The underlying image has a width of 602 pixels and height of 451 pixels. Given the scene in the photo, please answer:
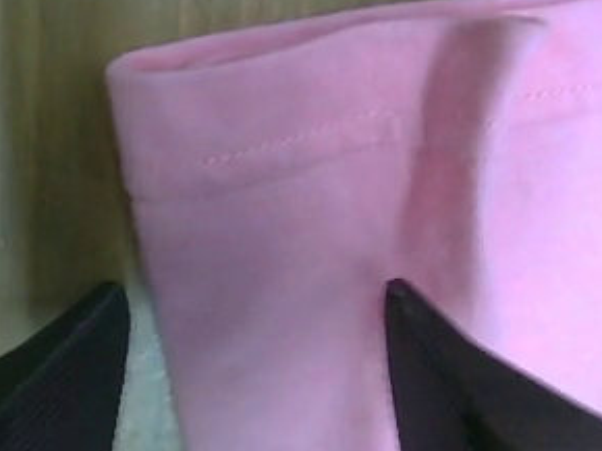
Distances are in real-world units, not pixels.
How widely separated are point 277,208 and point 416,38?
40 mm

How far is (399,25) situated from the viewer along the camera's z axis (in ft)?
0.472

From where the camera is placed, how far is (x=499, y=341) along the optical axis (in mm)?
179

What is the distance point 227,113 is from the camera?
14.3cm

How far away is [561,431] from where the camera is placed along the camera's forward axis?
0.081m

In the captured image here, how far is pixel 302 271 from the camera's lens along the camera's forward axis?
0.161m

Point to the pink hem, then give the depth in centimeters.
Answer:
[279, 373], 16.8 centimeters

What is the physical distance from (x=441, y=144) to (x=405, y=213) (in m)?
0.015

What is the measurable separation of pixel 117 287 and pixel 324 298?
43 millimetres

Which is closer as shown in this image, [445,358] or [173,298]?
[445,358]

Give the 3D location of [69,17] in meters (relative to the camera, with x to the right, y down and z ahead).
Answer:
(-0.038, -0.034, 0.132)

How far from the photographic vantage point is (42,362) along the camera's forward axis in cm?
10.4

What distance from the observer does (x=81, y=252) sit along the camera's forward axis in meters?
0.148

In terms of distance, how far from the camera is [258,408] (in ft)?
0.557

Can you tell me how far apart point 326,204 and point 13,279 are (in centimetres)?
5.9

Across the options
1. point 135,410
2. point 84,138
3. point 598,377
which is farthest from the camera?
point 598,377

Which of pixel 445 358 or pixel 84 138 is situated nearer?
pixel 445 358

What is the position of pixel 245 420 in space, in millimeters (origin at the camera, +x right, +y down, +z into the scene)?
(-11, 40, 170)
